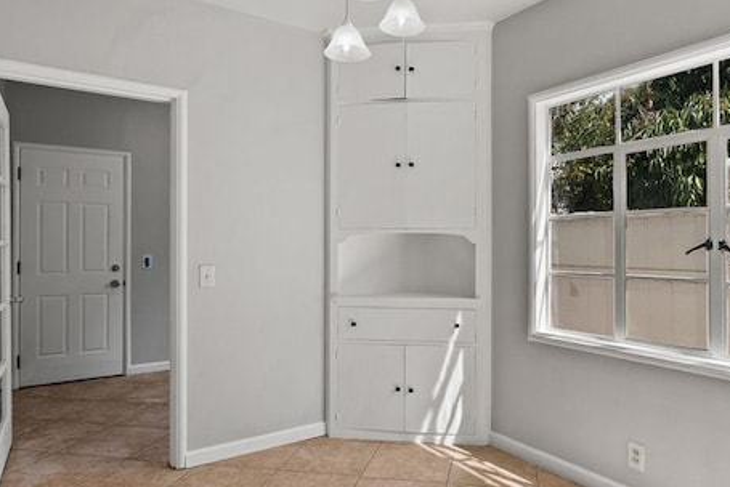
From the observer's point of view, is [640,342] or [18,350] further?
[18,350]

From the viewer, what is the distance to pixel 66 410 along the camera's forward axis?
4.45 metres

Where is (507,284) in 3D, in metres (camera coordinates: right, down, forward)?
(0.86, 0.24, 3.36)

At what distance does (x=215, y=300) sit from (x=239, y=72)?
134 cm

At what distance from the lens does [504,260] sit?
3.38m

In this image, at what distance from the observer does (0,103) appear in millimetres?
3342

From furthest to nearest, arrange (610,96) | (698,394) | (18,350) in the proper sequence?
(18,350) → (610,96) → (698,394)

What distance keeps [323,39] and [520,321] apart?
2186 millimetres

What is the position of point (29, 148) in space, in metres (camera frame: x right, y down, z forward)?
(-2.84, -0.82, 5.19)

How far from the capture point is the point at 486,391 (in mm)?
3464

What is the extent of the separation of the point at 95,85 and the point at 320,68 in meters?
1.33

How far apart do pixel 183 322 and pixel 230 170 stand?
90cm

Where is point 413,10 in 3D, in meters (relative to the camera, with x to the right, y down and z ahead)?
(0.17, -0.80, 1.96)

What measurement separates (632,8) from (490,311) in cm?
183

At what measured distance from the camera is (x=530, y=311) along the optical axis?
3178mm

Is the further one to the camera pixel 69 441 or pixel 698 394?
pixel 69 441

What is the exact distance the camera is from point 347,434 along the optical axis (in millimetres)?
3697

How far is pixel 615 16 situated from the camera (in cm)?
269

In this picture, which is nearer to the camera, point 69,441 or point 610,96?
point 610,96

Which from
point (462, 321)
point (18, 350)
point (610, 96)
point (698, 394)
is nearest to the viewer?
point (698, 394)

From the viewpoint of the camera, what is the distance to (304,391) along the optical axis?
3.70m

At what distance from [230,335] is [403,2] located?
221 centimetres

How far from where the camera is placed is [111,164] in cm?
558
